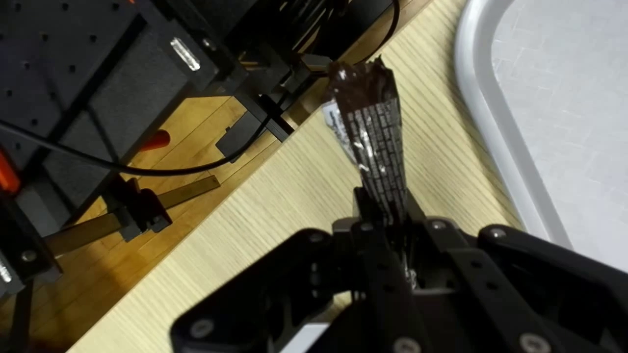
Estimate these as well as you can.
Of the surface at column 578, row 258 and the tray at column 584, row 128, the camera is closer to the surface at column 578, row 258.
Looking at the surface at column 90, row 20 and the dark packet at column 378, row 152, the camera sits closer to the dark packet at column 378, row 152.
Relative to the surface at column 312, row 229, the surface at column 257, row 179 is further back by 12 centimeters.
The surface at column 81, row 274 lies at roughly 132 centimeters from the camera.
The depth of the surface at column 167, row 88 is 23 centimeters.
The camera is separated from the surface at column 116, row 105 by 24 centimeters.
